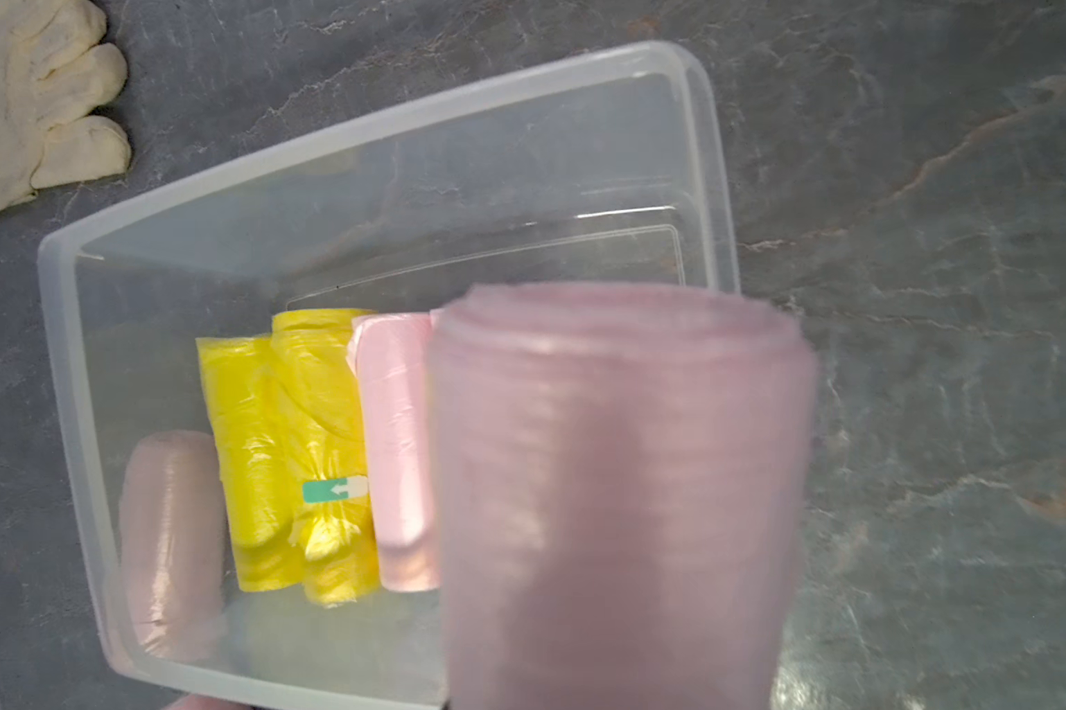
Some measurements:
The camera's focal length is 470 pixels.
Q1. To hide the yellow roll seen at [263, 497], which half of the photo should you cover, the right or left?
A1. left

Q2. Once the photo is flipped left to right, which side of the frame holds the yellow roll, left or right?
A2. right

